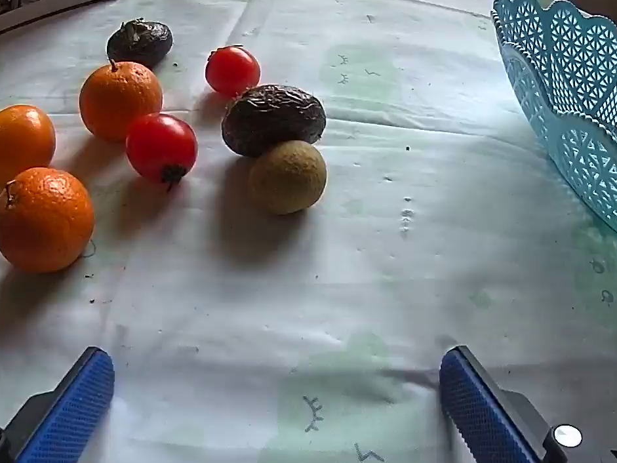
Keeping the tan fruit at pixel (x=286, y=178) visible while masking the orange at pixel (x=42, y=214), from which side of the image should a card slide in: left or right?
left
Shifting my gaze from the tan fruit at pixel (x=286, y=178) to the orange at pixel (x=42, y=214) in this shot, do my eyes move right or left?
left
